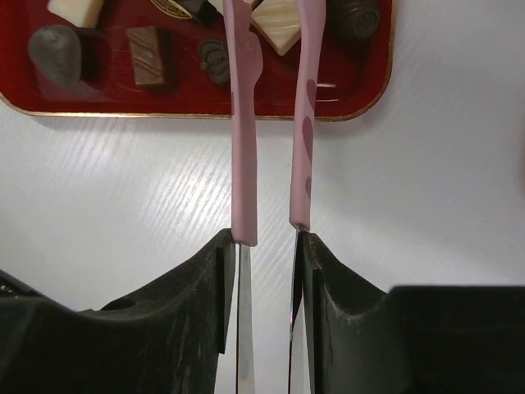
distance between the chocolate at 150,38 and the dark red tray at 355,65 - 12 centimeters
width (the chocolate at 150,38) - 2 centimeters
the chocolate at 150,38 long side - 3 centimeters
